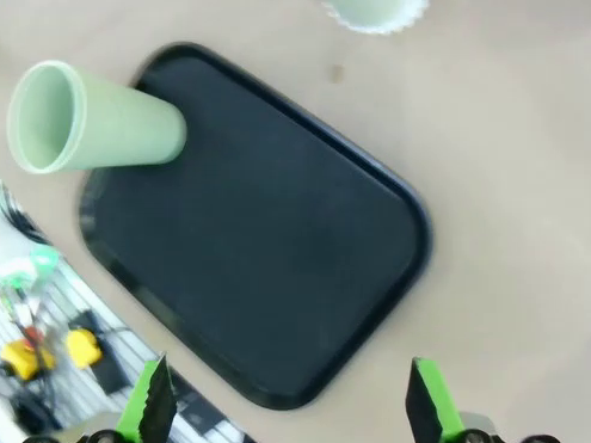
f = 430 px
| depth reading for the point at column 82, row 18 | 45.6 cm |
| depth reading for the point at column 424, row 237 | 35.8 cm |
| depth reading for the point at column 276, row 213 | 40.3 cm |
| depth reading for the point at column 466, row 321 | 36.1 cm |
